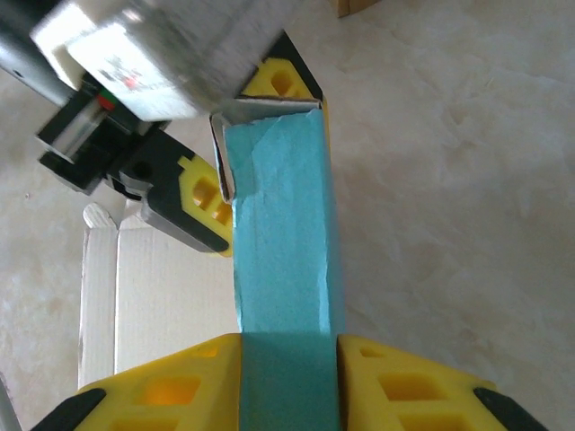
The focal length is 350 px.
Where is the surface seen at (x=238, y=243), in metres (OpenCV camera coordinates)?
(-0.012, 0.006, 0.086)

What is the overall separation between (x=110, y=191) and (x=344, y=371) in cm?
25.9

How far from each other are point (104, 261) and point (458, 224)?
0.823 ft

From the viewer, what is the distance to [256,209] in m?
0.086

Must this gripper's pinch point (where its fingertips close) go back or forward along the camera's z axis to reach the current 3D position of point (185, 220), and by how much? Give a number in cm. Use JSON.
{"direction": "forward", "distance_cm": 3.6}

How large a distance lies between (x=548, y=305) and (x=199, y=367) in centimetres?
20.6

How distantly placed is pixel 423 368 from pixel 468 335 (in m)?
0.155

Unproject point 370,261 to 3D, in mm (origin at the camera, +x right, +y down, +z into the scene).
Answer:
(52, 27, 223)

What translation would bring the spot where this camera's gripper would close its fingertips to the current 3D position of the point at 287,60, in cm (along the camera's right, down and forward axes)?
(-0.1, -10.3, 5.6)

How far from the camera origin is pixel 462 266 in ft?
0.688

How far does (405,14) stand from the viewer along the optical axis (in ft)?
0.835

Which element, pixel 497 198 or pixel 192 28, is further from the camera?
pixel 497 198

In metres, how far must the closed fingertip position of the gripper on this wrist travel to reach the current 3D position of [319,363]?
0.016

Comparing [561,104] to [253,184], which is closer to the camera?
[253,184]

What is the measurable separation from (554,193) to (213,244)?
0.201 metres

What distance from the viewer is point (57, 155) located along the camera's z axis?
0.406 ft

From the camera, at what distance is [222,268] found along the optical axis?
0.799 feet

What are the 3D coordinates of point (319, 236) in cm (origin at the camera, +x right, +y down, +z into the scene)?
(0.7, 0.4, 8.2)

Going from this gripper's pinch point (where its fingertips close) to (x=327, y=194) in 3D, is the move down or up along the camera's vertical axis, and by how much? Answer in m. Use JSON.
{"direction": "up", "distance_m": 0.041}

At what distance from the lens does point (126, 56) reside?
6.8cm

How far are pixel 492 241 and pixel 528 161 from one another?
55 millimetres

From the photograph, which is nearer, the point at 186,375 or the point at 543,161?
the point at 186,375

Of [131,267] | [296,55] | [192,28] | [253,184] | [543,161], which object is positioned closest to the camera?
[192,28]

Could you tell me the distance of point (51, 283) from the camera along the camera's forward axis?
10.77 inches

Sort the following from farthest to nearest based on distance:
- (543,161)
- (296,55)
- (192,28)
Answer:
1. (543,161)
2. (296,55)
3. (192,28)

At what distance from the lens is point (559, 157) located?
8.28 inches

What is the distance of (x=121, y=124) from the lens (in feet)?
0.378
